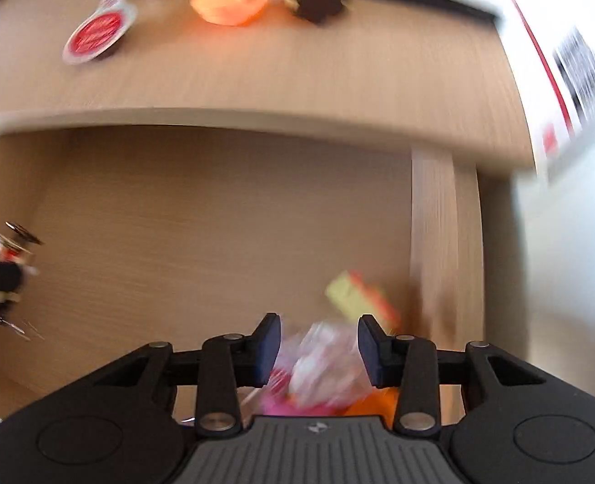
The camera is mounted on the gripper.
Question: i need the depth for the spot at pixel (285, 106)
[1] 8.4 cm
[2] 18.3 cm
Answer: [2]

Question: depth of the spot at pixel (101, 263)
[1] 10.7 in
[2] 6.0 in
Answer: [1]

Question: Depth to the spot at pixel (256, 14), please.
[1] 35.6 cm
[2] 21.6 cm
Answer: [2]

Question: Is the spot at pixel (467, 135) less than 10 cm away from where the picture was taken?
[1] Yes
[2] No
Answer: [2]

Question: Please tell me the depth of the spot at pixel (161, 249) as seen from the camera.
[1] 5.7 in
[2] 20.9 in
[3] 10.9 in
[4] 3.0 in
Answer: [3]

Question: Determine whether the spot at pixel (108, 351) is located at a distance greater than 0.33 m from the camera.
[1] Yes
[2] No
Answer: [2]

